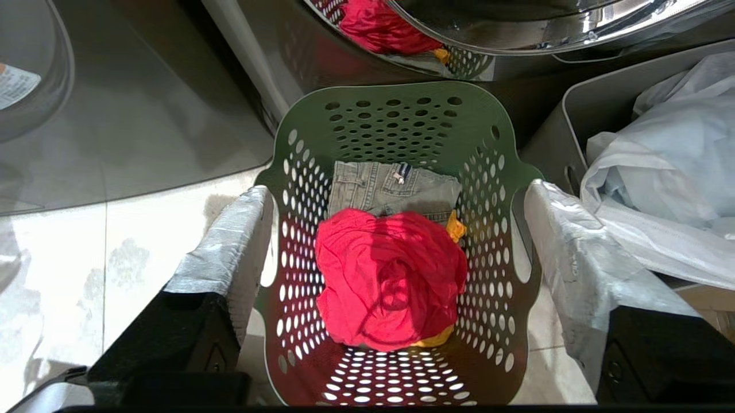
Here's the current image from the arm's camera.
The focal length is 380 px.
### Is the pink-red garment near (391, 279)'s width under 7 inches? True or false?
False

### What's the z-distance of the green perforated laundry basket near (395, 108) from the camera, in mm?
515 millimeters

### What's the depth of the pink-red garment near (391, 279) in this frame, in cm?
54.1 centimeters

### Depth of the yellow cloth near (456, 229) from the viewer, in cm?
61.8 centimeters

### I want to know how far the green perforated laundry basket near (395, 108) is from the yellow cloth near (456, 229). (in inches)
8.9 inches

